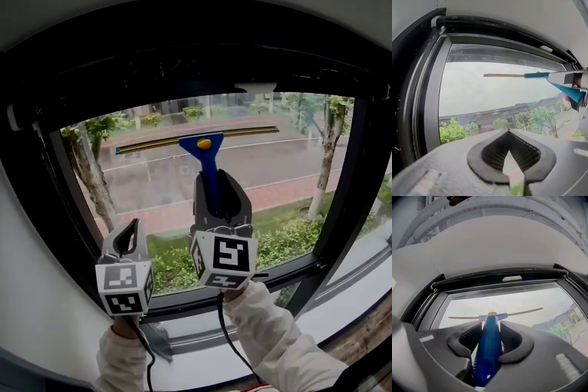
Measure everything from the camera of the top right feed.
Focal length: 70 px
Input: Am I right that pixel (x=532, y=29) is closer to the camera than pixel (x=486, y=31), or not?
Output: nope
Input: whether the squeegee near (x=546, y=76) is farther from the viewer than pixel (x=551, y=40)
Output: nope
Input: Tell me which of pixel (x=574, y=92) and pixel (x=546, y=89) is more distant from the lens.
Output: pixel (x=546, y=89)
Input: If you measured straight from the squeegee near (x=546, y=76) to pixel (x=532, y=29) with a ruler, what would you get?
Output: 31.9 cm
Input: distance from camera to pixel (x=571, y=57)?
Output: 25.3 cm
